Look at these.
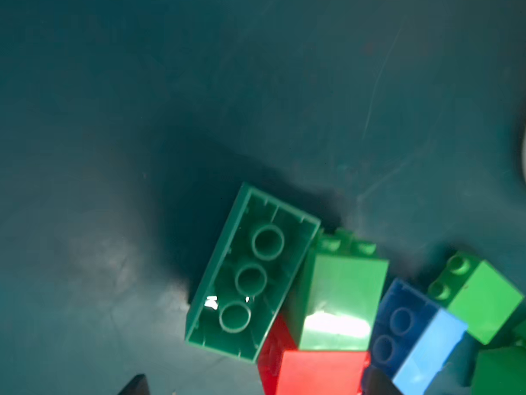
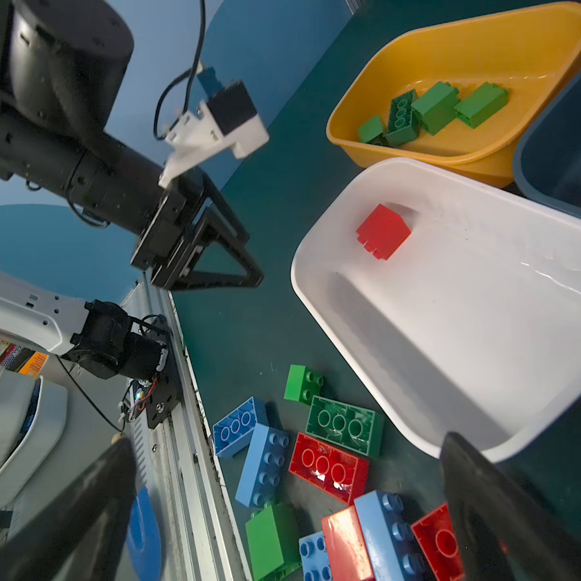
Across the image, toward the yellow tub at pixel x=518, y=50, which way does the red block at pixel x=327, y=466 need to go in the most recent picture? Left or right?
Right
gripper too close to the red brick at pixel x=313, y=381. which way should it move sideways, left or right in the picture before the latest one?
Left
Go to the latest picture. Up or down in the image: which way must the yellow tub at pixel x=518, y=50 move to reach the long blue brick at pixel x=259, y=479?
Down
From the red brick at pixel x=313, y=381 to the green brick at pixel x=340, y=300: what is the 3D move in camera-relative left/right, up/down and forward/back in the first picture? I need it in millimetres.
Right 9 mm; up 32 mm; back 5 mm
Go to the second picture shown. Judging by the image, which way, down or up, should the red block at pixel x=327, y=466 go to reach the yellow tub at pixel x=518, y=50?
Up
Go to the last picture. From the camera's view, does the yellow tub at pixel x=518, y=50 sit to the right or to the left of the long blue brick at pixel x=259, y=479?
Right
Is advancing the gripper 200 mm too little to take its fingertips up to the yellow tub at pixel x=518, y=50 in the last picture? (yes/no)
Yes
